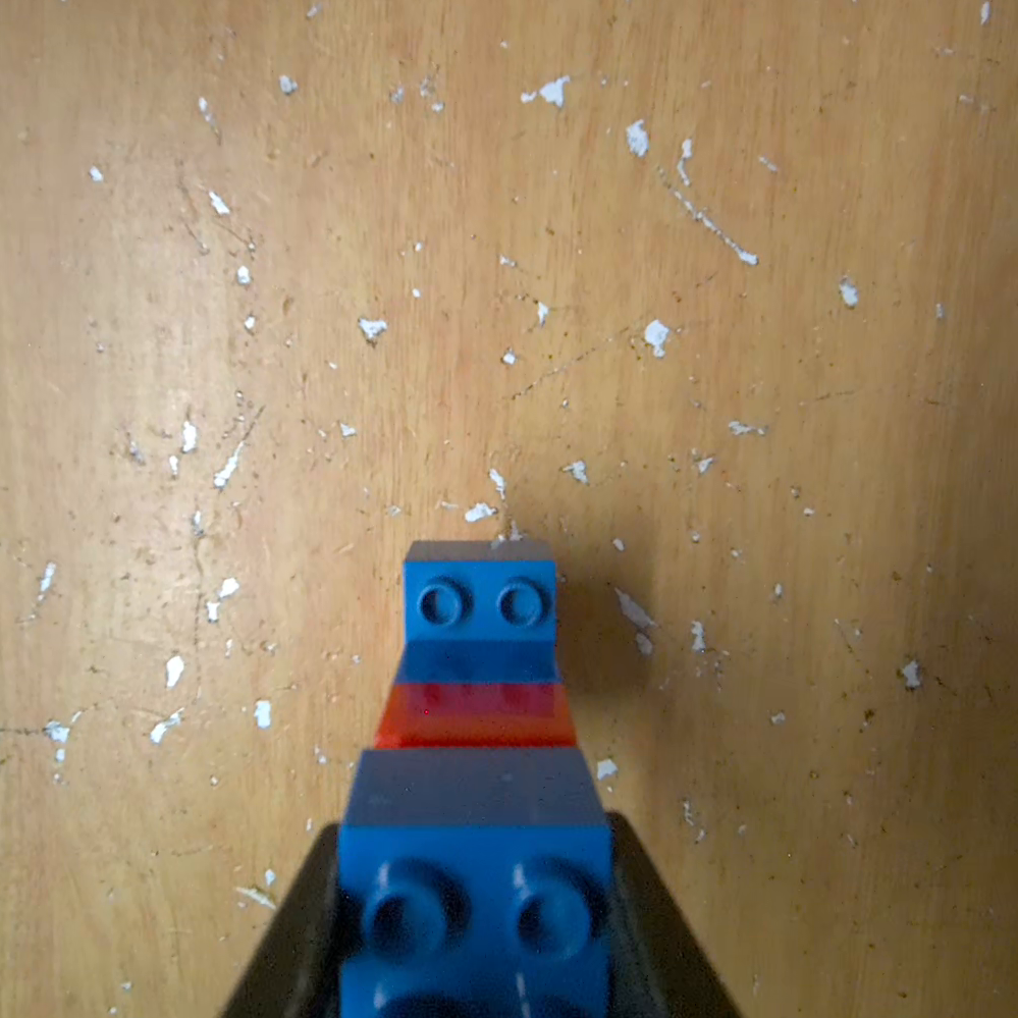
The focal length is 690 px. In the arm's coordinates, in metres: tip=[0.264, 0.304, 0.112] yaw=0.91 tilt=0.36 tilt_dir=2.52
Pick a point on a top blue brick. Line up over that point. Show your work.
Top blue brick: at (476, 589)
Spot straight below the gripper: (456, 858)
Offset right in the image ≈ 0.003 m
Offset up in the image ≈ 0.025 m
Image right, in the arm's axes = (cos(yaw), sin(yaw)) = (cos(0.91), sin(0.91)) = (0.614, 0.790)
Image up, in the arm's axes = (-sin(yaw), cos(yaw)) = (-0.790, 0.614)
Move = offset right × image right + offset up × image up = 0.003 × (0.614, 0.790) + 0.025 × (-0.790, 0.614) = (-0.018, 0.018) m
Goal = tip + move = (0.264, 0.304) + (-0.018, 0.018) = (0.246, 0.322) m
Distance to move = √((-0.018)² + 0.018²) = 0.025 m
Already lined up (within 0.02 m)? 0.025 ≥ 0.02, so no
